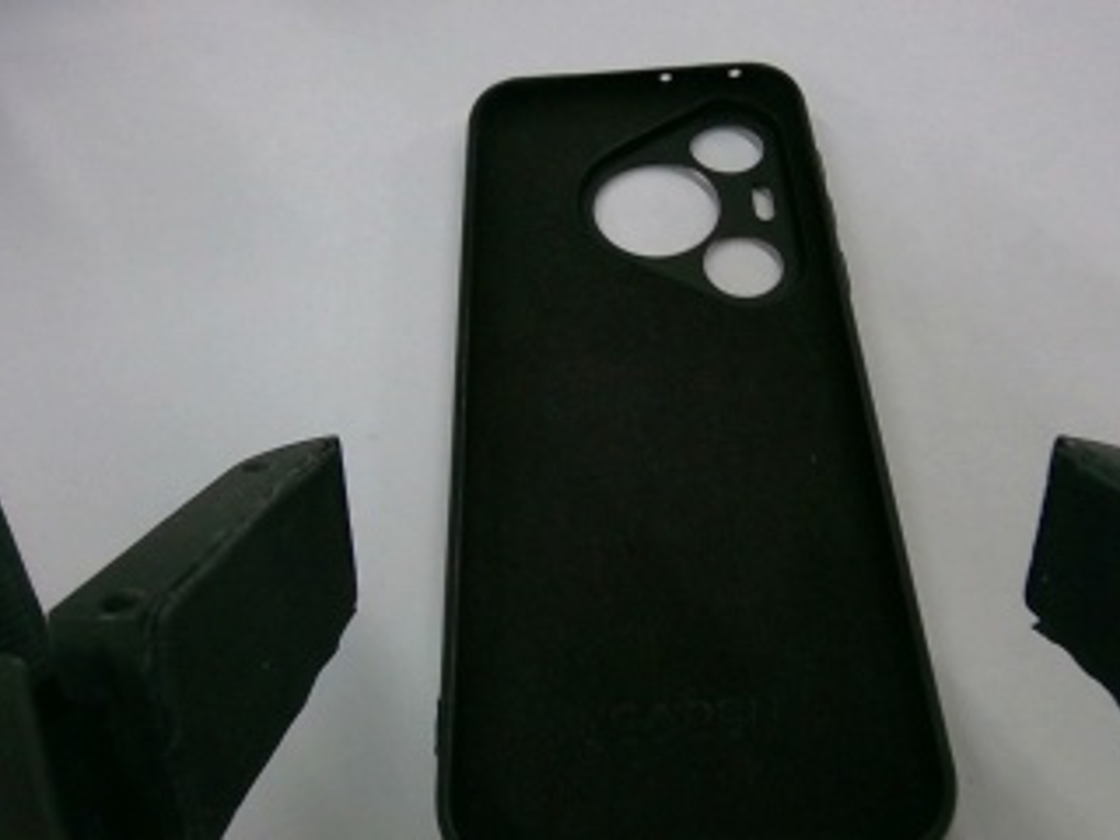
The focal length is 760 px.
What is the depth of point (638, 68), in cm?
19.9
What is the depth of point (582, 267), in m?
0.168
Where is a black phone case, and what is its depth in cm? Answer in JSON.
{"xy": [691, 698], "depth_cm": 12.8}
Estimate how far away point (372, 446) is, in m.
0.150
